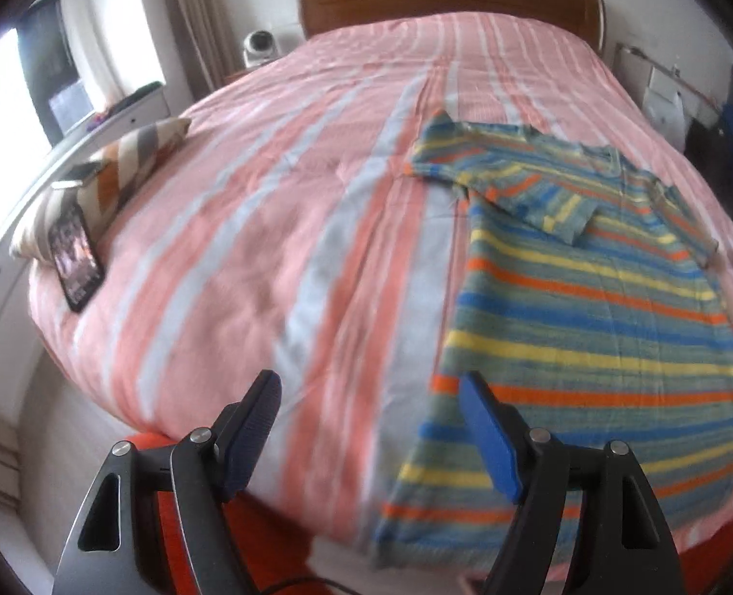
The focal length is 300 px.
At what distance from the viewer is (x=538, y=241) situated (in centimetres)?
24.5

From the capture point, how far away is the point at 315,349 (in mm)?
214

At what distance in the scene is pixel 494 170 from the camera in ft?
1.031

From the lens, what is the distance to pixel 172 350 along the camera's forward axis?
0.217 m

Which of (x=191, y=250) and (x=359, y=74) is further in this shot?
(x=359, y=74)

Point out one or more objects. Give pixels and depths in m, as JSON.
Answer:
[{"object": "bed", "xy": [274, 218], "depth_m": 0.297}, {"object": "striped sweater", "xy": [588, 315], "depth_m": 0.195}]

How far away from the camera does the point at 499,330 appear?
20.0 centimetres

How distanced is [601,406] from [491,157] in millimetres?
320

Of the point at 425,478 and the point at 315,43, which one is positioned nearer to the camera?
the point at 425,478

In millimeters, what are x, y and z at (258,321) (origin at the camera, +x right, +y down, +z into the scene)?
(-87, 20, 230)

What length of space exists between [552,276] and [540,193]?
124mm

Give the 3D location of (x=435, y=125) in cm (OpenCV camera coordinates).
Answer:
(10.7, -26.6, 39.9)

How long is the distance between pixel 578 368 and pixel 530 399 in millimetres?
48

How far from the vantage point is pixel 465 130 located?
1.288 feet

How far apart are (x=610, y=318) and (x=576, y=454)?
19.0 centimetres

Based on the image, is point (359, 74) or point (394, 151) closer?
point (394, 151)

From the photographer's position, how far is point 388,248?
25.9cm

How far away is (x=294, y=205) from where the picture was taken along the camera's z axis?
1.004ft
